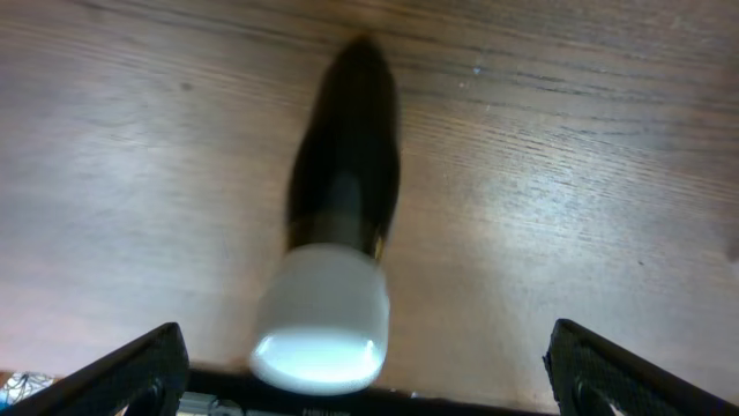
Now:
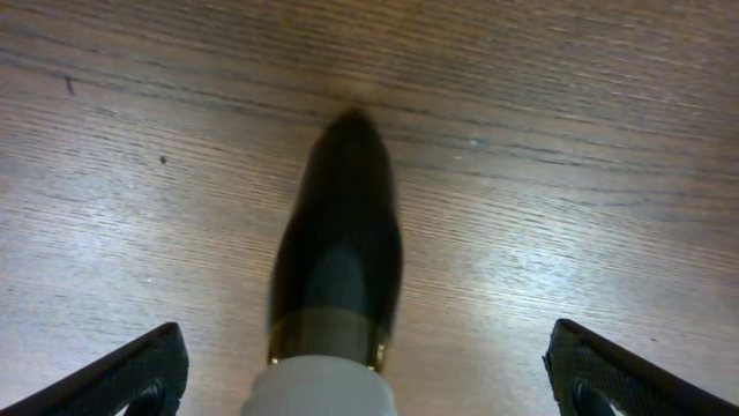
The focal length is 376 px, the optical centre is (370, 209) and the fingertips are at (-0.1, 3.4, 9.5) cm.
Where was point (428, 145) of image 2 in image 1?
[434, 72]
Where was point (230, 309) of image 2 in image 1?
[252, 226]
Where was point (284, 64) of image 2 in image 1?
out of view
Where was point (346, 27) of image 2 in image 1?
out of view
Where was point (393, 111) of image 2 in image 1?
[400, 38]
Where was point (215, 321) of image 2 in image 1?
[239, 237]
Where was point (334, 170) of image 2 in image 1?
[342, 96]
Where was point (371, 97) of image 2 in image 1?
[379, 24]
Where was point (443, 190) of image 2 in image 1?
[447, 117]
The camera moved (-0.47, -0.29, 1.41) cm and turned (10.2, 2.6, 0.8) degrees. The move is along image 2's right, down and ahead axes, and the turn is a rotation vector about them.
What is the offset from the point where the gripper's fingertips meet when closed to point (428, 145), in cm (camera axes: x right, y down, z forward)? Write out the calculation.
Match in image 1: (434, 72)
Lens distortion: small, but the point shifts too little to triangulate reliably
Depth ≈ 14.6 cm
Right of the camera = (x − centre x) × depth ÷ focal length = (428 − 370) × 14.6 ÷ 376 = 2.3 cm
Down from the camera = (y − centre y) × depth ÷ focal length = (145 − 209) × 14.6 ÷ 376 = -2.5 cm
Offset = (right, down, depth) − fingertips = (2.3, -2.5, 14.6) − (-0.1, 3.4, 9.5) = (2.4, -5.9, 5.1) cm
Is that point where the fingertips would close? no
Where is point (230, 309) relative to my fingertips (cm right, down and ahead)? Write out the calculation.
Match in image 1: (252, 226)
Lens distortion: small
With the camera's turn undone = (252, 226) rotated by (-10.2, -2.6, -0.8) degrees = (230, 297)
Disparity in y = 297 − 309 = -12 px
Pixels from centre = 297 − 209 = 88 px
Depth = (focal length × move down − pixels from centre × move ahead) ÷ disparity = (376 × (-0.29) − 88 × 1.41) ÷ (-12) = (-109.04 − 124.08) ÷ (-12) = -233.12 ÷ (-12) = 19.4 cm
Right of the camera = (x − centre x) × depth ÷ focal length = (230 − 370) × 19.4 ÷ 376 = -7.2 cm
Down from the camera = (y − centre y) × depth ÷ focal length = (309 − 209) × 19.4 ÷ 376 = 5.2 cm
Offset = (right, down, depth) − fingertips = (-7.2, 5.2, 19.4) − (-0.1, 3.4, 9.5) = (-7.1, 1.8, 9.9) cm
Is that point where the fingertips would close? no
